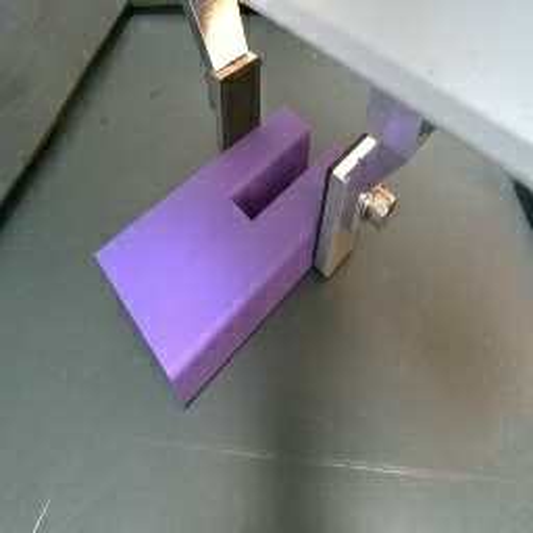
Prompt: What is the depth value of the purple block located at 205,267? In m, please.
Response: roughly 0.126m

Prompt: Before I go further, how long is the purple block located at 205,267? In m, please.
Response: roughly 0.107m

